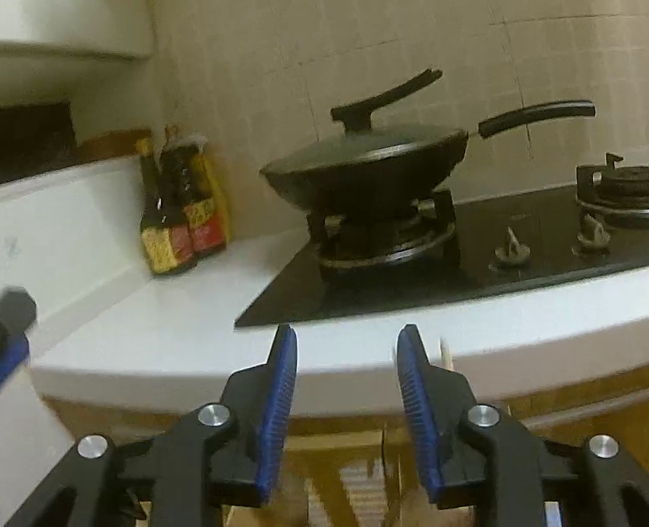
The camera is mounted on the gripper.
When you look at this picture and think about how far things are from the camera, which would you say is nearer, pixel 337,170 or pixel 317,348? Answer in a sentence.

It's pixel 317,348.

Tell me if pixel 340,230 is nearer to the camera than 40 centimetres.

no

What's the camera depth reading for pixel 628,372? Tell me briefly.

Looks like 28.0 centimetres.

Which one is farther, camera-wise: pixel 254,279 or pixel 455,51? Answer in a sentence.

Pixel 455,51 is deeper.

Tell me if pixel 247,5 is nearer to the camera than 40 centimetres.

no

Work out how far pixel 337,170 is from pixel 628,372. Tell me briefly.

Close to 38.7 centimetres.

